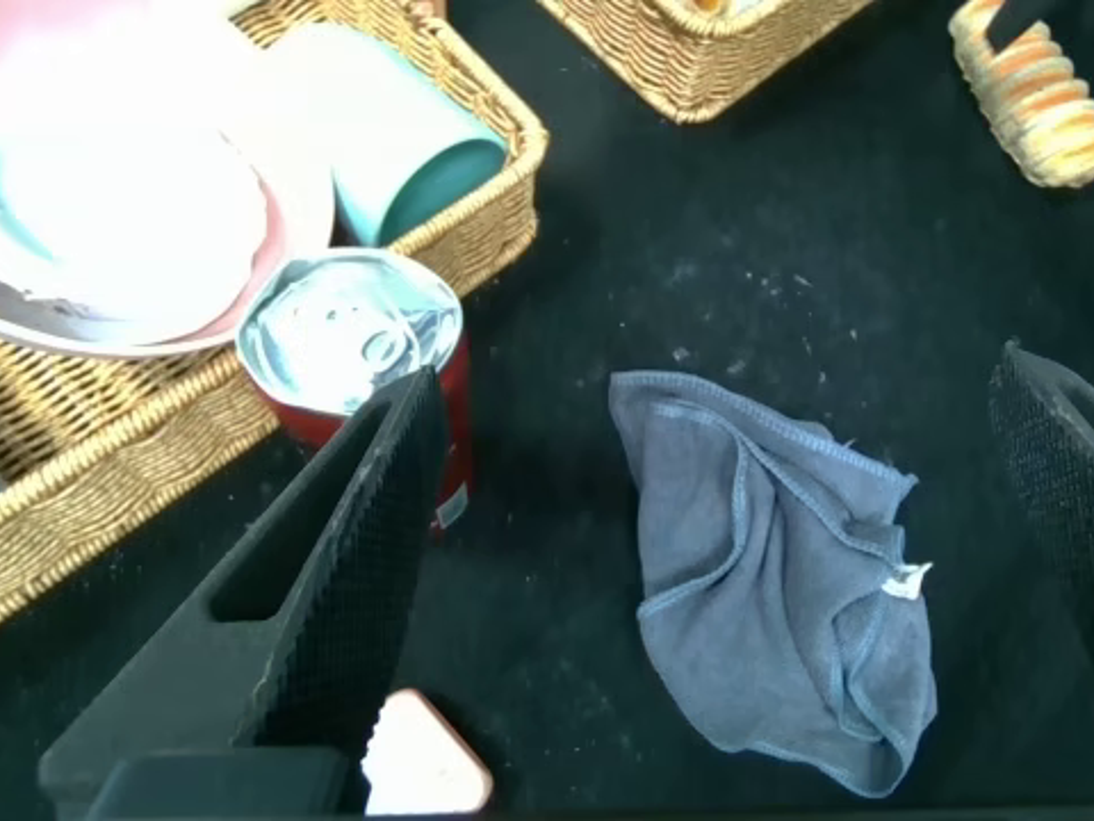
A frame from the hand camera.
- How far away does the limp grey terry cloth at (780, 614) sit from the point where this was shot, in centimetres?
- Around 30.6 centimetres.
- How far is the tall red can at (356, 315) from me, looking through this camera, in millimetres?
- Its depth is about 200 millimetres.
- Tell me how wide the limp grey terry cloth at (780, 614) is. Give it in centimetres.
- Maybe 12.1 centimetres.
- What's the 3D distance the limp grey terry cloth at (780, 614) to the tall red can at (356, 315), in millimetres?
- That's roughly 203 millimetres.
